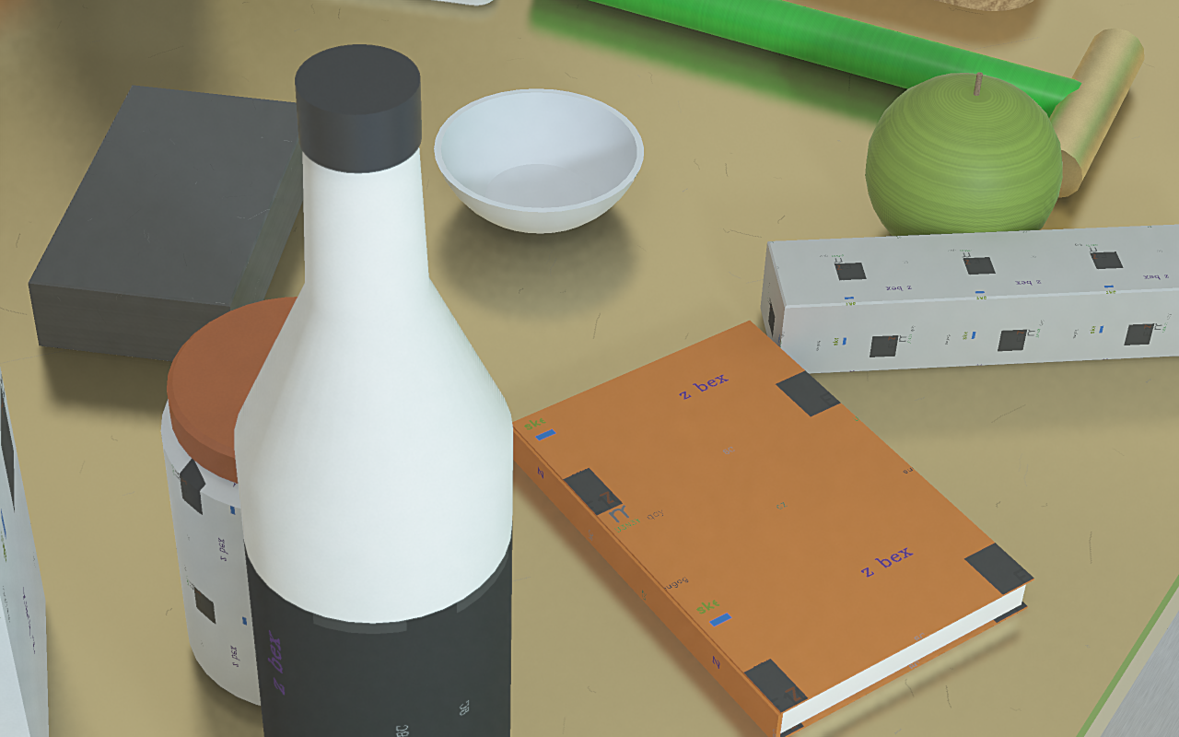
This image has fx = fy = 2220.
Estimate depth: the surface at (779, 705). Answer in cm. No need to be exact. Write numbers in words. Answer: Seventy-six centimetres
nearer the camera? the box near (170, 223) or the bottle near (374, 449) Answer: The bottle
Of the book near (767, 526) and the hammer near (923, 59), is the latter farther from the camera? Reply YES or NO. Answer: YES
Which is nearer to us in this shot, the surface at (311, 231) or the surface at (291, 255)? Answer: The surface at (311, 231)
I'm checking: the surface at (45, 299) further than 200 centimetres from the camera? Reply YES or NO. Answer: NO
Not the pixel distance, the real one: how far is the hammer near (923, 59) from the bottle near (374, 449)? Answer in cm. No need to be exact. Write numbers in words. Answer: Fifty-five centimetres
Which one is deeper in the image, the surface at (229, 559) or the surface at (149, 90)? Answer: The surface at (149, 90)
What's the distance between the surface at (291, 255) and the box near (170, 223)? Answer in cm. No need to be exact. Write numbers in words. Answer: Six centimetres
